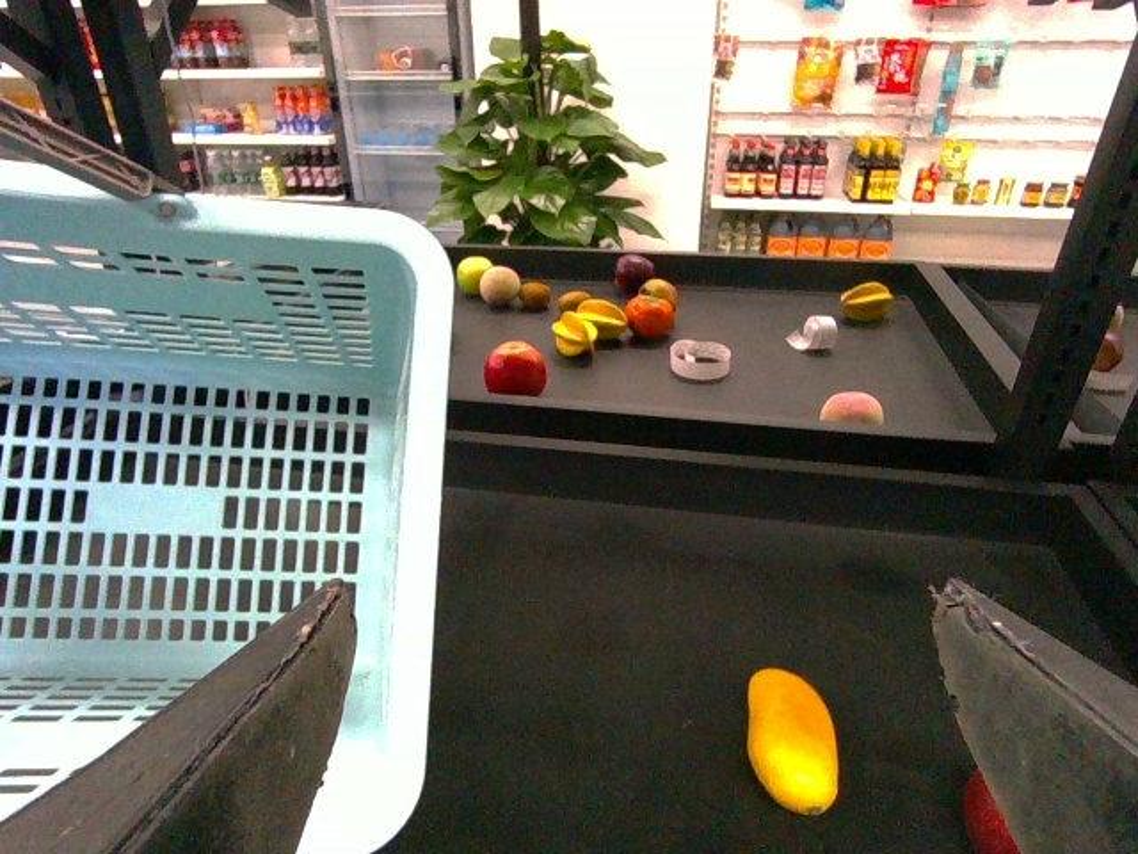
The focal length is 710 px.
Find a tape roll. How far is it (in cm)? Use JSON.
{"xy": [703, 362], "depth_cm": 114.9}
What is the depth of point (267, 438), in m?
0.475
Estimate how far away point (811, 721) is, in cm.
52.4
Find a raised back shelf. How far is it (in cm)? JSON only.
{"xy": [747, 381], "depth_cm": 112.1}
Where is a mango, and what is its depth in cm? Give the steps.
Pixel: (792, 737)
Endpoints: (793, 673), (793, 812)
Apparent span = 812 − 673 = 139 px
True span ≈ 10.6 cm
Distance = focal length × true span ÷ apparent span = 710 × 10.6 ÷ 139 = 54.1 cm
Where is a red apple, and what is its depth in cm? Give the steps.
Pixel: (518, 369)
Endpoints: (484, 368), (546, 368)
Apparent span = 546 − 484 = 62 px
True span ≈ 9.2 cm
Distance = focal length × true span ÷ apparent span = 710 × 9.2 ÷ 62 = 105.4 cm
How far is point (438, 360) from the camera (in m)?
0.291
